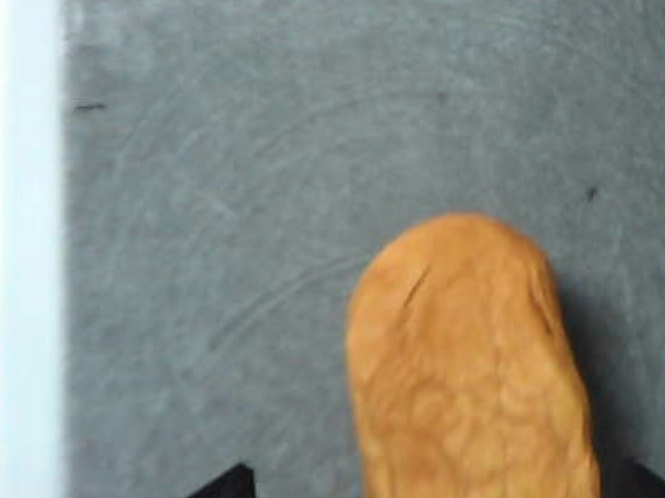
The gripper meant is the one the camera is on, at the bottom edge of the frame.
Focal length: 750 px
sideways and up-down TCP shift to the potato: 0.5 cm to the right, 0.5 cm up
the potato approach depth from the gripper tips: 2.6 cm
